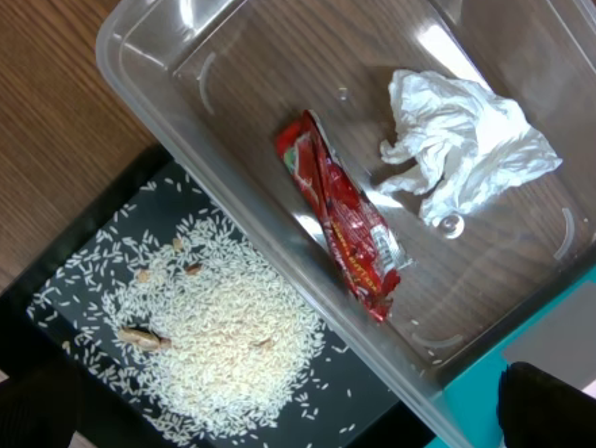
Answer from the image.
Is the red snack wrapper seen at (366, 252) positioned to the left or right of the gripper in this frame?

right

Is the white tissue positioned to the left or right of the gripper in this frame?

right

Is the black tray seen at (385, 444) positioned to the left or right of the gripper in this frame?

right

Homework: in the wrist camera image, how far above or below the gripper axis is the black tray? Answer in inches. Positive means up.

-8.7

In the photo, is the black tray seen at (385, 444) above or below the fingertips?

below

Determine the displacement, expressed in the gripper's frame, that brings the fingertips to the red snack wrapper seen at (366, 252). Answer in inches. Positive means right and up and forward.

[1.9, -2.7, 6.9]

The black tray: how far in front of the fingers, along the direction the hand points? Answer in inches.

6.0

